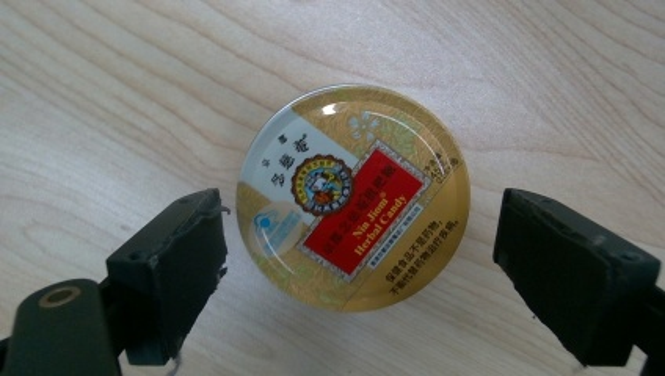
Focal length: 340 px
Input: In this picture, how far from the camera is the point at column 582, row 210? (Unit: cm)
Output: 12.9
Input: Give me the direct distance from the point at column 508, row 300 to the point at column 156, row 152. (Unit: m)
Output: 0.146
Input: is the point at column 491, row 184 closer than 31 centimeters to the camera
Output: Yes
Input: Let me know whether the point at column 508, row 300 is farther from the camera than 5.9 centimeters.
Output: Yes
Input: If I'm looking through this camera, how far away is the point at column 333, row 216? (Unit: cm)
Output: 10.0
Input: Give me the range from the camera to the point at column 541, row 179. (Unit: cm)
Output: 12.6
